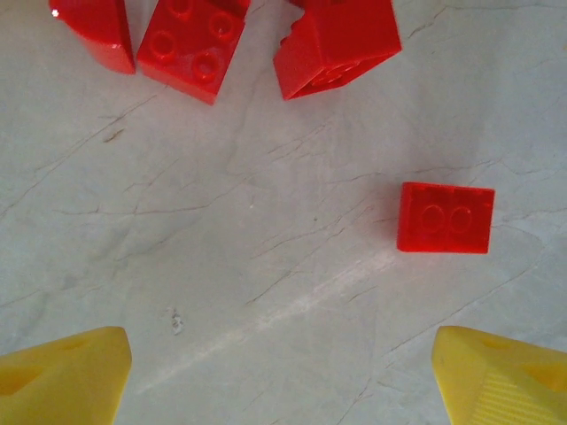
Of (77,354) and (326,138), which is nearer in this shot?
(77,354)

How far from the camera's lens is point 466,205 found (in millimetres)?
163

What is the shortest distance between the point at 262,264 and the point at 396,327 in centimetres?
8.2

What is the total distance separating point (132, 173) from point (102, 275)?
4.5cm

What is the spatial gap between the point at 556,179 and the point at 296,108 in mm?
166

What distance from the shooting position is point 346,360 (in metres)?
0.180

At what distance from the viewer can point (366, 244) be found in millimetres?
176

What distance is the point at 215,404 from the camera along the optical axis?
16.4 cm

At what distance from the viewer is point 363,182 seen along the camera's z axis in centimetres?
17.3

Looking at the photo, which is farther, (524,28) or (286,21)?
(524,28)

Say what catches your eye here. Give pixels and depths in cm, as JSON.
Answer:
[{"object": "single red lego", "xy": [445, 218], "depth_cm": 16.2}]

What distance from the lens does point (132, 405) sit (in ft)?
0.505

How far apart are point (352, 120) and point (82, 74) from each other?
0.389ft

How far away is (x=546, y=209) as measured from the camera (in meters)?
0.205

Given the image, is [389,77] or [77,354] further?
[389,77]

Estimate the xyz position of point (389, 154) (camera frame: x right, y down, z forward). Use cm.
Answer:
(5.6, -3.0, 17.5)

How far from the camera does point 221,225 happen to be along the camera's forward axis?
0.516 ft

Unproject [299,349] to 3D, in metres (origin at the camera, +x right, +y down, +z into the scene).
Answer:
(0.010, 0.067, 0.172)
